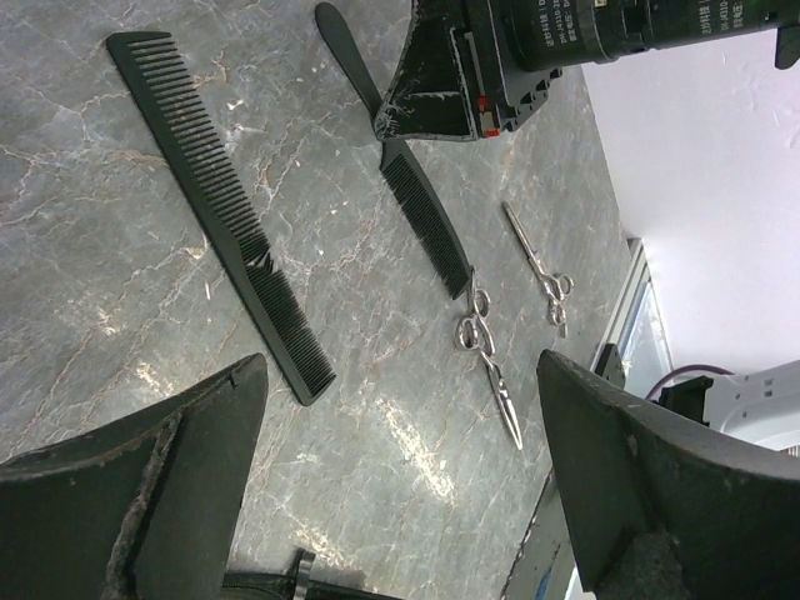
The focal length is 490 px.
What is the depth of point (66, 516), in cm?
6.1
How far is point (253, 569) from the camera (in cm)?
23.3
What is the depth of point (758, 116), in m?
0.55
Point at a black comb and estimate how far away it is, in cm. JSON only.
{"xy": [148, 61], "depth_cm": 20.0}
